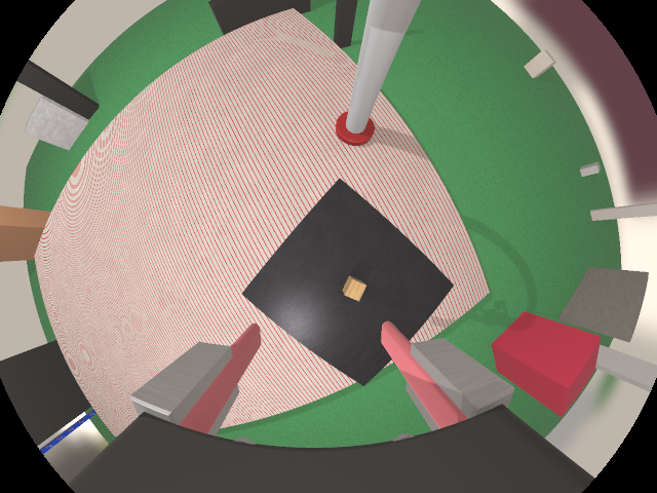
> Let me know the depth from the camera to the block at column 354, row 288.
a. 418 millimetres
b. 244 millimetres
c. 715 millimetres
a.
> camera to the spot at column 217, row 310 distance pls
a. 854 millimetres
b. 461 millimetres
b.
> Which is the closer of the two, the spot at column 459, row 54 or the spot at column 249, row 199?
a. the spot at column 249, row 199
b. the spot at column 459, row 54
a.
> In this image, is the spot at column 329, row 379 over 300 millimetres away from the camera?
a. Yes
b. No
a.
